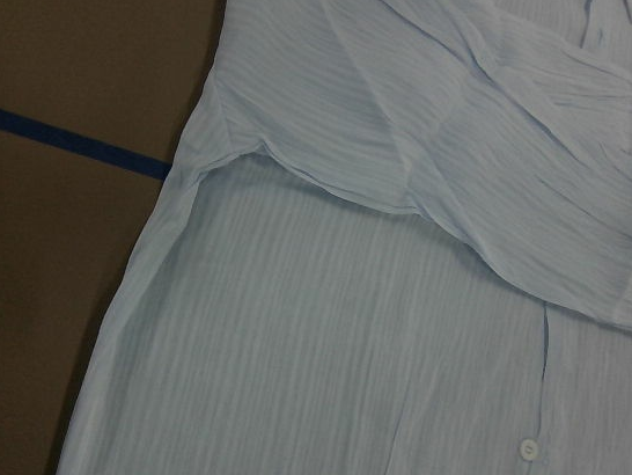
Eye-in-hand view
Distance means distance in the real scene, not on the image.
<question>Compute the norm of the vector from the spot at pixel column 159, row 65 to the spot at pixel column 119, row 61. Reply in plain English.</question>
<answer>Straight-line distance, the spot at pixel column 159, row 65 to the spot at pixel column 119, row 61: 20mm.</answer>
<question>Pick the nearer of the spot at pixel column 38, row 336 and the spot at pixel column 119, row 61. Use a full sentence.</question>
<answer>Weighing the spot at pixel column 38, row 336 against the spot at pixel column 119, row 61 for camera distance, the nearer is the spot at pixel column 38, row 336.</answer>
<question>In this picture, how far from the camera is the spot at pixel column 436, row 447? Use a full sentence.</question>
<answer>The camera depth at the spot at pixel column 436, row 447 is 305mm.</answer>
<question>For the spot at pixel column 159, row 65 and the spot at pixel column 82, row 415, which is farther from the camera? Use a full sentence.</question>
<answer>Of the pair the spot at pixel column 159, row 65 and the spot at pixel column 82, row 415, the one farther out is the spot at pixel column 159, row 65.</answer>
<question>Camera-to-spot at pixel column 13, row 104 range? Use a full sentence.</question>
<answer>The distance from the camera to the spot at pixel column 13, row 104 is 261mm.</answer>
<question>Distance from the spot at pixel column 82, row 415 to the spot at pixel column 115, row 249? Use a full sentence.</question>
<answer>Between the spot at pixel column 115, row 249 and the spot at pixel column 82, row 415, the distance is 79mm.</answer>
<question>Could you estimate how far the spot at pixel column 115, row 249 is from the camera? Use a full sentence.</question>
<answer>In camera coordinates, the spot at pixel column 115, row 249 has a depth of 265mm.</answer>
